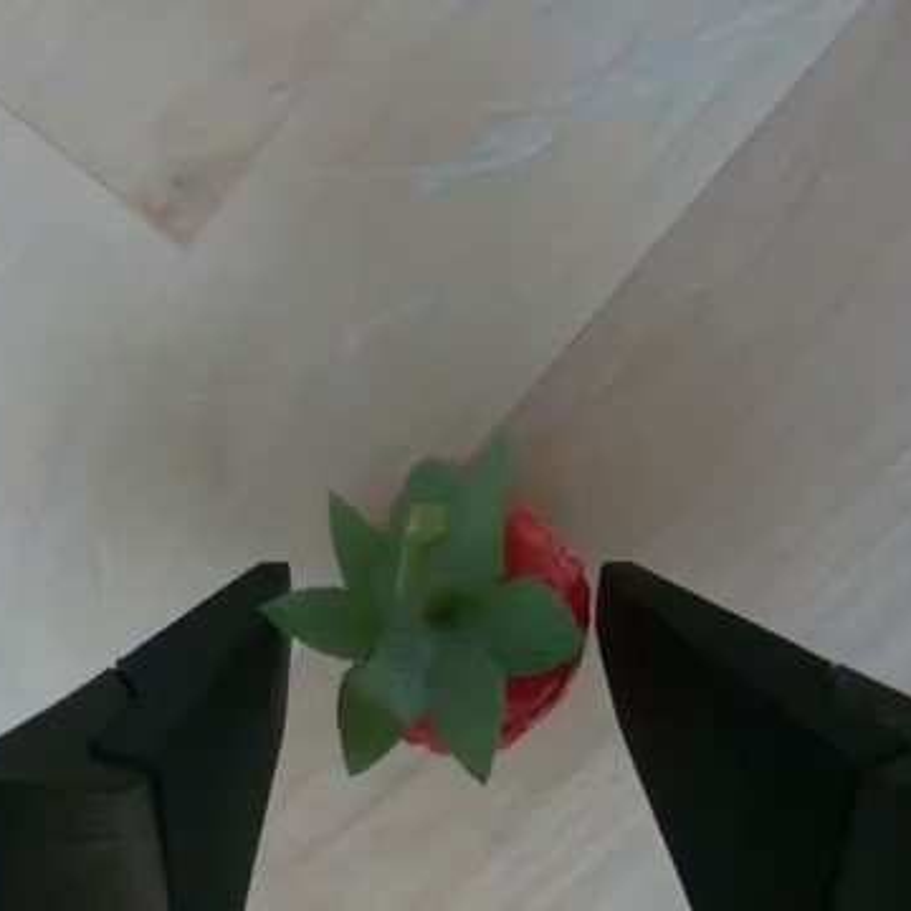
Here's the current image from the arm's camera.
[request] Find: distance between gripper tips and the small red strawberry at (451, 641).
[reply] 19 millimetres
